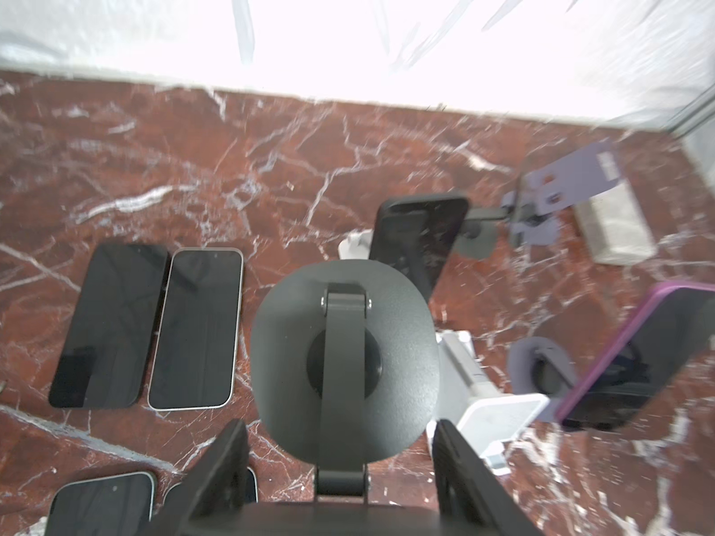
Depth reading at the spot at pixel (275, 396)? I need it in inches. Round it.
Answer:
approximately 5 in
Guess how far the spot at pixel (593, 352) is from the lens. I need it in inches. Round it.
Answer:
approximately 14 in
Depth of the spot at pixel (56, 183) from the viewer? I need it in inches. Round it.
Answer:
approximately 12 in
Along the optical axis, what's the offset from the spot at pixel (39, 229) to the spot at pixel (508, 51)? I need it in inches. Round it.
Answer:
approximately 7 in
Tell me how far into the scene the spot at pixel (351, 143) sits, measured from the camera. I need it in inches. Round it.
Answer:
approximately 17 in
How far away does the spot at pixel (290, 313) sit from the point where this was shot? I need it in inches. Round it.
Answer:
approximately 5 in
